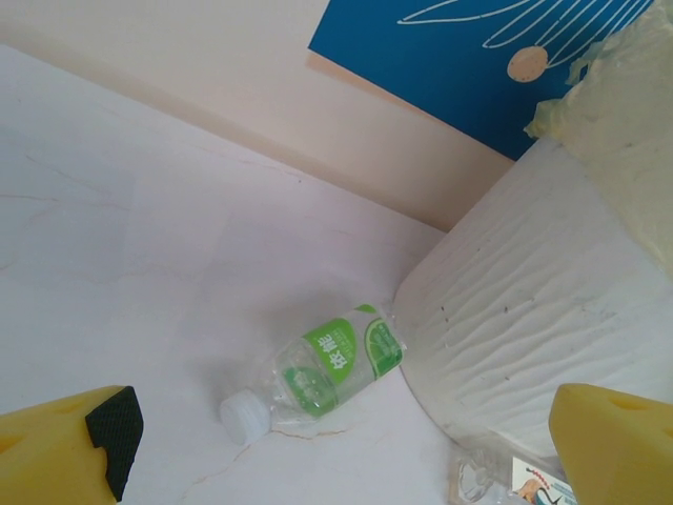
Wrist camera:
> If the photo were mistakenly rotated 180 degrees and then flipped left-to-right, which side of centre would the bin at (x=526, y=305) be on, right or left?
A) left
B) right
B
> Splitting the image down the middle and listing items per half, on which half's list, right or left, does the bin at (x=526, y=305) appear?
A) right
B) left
A
